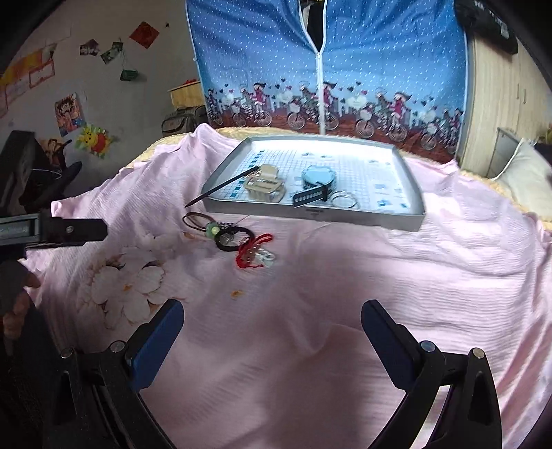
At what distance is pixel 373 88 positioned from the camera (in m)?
0.702

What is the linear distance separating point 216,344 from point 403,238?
0.255m

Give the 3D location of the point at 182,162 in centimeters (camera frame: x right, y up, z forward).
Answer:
(-20.9, 18.3, 43.9)

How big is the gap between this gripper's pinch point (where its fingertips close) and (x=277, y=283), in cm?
7.9

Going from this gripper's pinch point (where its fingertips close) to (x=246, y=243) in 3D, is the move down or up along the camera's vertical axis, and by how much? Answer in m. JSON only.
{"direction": "up", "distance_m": 0.033}

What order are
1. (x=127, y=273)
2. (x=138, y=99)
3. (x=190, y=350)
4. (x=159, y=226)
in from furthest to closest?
(x=138, y=99)
(x=159, y=226)
(x=127, y=273)
(x=190, y=350)

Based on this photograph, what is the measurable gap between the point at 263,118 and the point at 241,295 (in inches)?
44.57

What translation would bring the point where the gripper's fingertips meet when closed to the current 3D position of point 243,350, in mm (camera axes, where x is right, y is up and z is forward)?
(-24, -51, 22)

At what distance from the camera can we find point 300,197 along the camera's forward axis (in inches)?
10.19

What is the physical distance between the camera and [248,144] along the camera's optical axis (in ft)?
1.519

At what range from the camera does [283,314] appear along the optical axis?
177 mm

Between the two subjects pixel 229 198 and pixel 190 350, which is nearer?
pixel 190 350

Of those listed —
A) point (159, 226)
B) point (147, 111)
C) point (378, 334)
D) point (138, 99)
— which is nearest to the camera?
point (378, 334)

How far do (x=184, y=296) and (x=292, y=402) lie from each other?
134 millimetres

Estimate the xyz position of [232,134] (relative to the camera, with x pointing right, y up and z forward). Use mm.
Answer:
(-116, 309, 554)

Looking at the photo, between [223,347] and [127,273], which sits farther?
[127,273]

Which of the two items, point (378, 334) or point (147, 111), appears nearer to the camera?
point (378, 334)

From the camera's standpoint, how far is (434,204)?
265mm

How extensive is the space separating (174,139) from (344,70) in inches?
31.33

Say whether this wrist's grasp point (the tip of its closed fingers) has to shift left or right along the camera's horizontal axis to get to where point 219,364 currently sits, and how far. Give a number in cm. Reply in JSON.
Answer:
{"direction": "left", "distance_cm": 4.3}

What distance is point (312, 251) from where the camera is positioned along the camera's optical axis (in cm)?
24.5

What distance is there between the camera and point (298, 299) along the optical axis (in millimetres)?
192

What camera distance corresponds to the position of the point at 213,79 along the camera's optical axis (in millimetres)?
959

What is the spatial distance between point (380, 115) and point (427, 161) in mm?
560

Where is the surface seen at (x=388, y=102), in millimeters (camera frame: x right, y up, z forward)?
(535, 639, 715)

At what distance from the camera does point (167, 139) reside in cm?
65.1

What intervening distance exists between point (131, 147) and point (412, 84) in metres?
2.374
